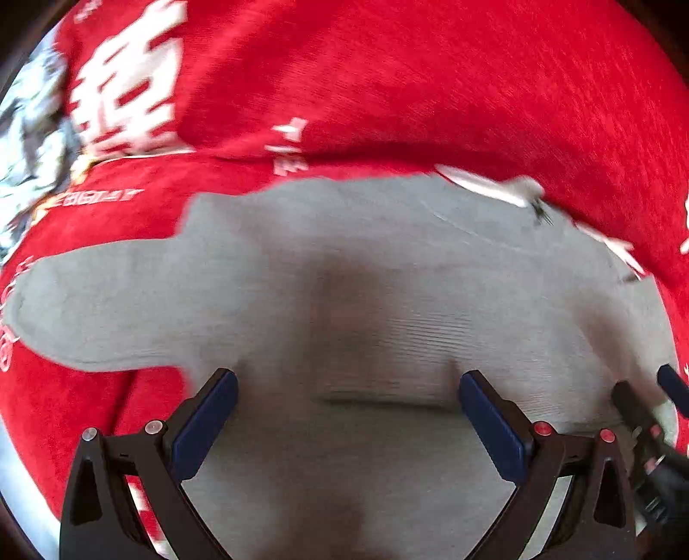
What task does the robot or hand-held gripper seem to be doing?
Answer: It seems to be handling a piece of clothing, perhaps to fold it or spread it out.
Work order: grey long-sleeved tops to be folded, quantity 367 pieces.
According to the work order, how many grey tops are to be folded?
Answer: 367 pieces
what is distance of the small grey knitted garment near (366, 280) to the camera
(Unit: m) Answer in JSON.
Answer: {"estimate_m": 0.160}
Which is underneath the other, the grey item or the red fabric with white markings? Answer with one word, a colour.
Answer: Red
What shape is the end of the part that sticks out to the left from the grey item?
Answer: It has a rounded end.
